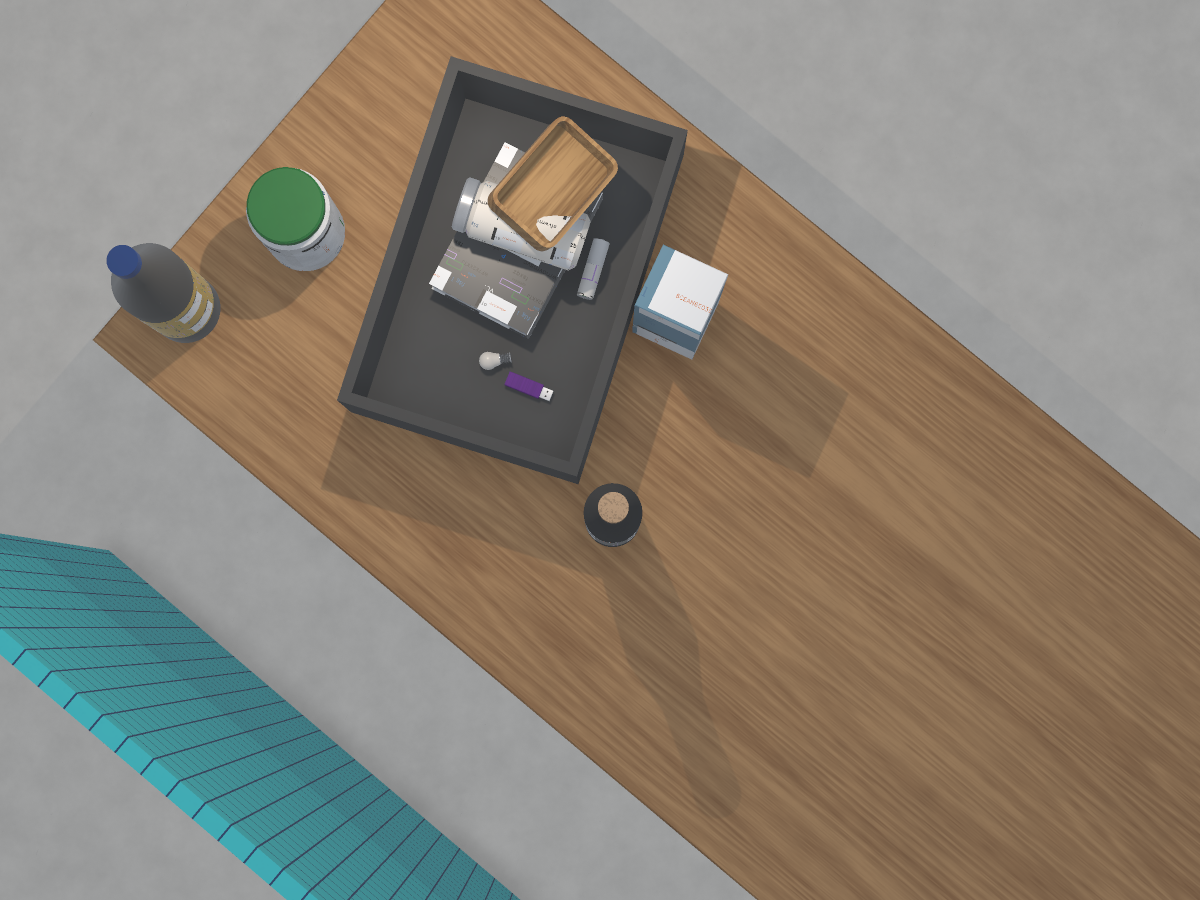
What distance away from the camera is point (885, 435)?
226.3 cm

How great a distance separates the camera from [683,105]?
315.6 centimetres

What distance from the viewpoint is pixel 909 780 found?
7.321ft

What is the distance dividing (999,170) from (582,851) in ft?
3.922

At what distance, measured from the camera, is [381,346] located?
7.390ft

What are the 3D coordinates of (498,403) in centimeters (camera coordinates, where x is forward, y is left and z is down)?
(226.4, 11.0, -5.1)

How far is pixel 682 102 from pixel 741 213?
0.913m

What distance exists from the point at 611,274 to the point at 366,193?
0.932 ft

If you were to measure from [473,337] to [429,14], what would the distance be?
364 mm

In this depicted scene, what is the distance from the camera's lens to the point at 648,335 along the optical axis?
7.355 ft

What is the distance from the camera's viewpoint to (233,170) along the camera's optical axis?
10.332ft

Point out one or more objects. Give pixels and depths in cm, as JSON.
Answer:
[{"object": "bulb", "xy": [493, 360], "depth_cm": 225.1}, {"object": "battery", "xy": [593, 269], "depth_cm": 225.8}]

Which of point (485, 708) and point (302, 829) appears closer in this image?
point (302, 829)

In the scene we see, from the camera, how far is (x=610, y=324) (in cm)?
227.1

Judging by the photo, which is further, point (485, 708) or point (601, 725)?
point (485, 708)

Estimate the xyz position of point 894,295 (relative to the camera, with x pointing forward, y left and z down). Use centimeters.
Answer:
(227.6, -32.2, -16.9)

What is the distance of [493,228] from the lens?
2184 mm
